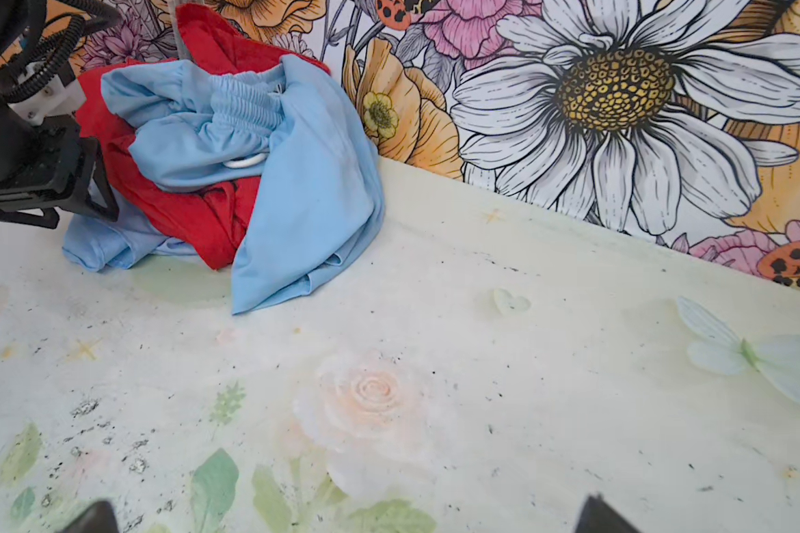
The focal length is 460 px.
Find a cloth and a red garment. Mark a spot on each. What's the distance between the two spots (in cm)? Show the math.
Cloth: at (201, 117), depth ≈ 45.1 cm
Red garment: at (205, 217), depth ≈ 43.7 cm
Difference across the image ≈ 9.4 cm
Depth difference = 45.1 - 43.7 = 1.4 cm
Straight-line distance = √(difference across the image² + depth difference²) = √(9.4² + 1.4²) = 9.5 cm
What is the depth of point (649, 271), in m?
0.451
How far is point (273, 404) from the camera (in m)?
0.342
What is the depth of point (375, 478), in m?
0.300
